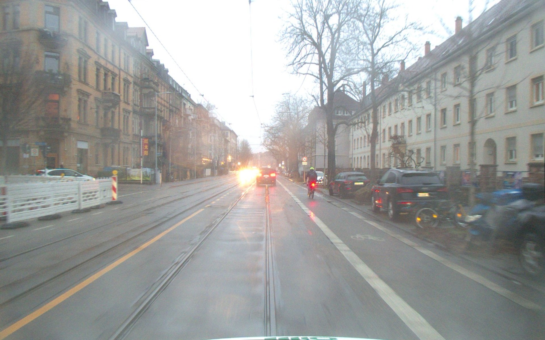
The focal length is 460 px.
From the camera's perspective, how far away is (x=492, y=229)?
31.1 feet

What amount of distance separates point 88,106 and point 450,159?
3290 centimetres

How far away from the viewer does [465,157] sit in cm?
3488

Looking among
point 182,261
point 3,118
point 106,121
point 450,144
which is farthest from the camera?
point 106,121

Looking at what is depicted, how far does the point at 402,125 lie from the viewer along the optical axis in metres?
51.1

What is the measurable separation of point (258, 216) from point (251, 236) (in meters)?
4.26

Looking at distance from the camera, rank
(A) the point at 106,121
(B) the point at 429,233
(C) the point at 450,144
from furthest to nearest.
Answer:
(A) the point at 106,121
(C) the point at 450,144
(B) the point at 429,233

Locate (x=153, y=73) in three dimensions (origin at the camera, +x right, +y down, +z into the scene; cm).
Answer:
(-1828, -1321, 6786)

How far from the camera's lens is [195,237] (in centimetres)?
1057

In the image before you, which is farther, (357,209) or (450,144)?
(450,144)

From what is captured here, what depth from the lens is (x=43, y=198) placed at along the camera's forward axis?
45.2 ft

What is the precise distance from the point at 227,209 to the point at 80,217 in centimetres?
532

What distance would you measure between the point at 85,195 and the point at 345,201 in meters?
12.4

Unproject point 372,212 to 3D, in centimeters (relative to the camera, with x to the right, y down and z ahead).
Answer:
(371, 168, 1781)

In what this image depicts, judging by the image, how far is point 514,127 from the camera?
91.6ft

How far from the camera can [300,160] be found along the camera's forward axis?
184 ft

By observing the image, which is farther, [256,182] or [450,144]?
[256,182]

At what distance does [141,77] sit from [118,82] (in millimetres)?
9308

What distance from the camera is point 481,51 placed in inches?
431

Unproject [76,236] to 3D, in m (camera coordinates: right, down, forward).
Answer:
(-4.70, 1.55, 10.77)

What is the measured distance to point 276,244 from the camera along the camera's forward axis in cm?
981

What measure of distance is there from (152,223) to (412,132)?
4004 cm

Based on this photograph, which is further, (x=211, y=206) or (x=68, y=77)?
(x=68, y=77)
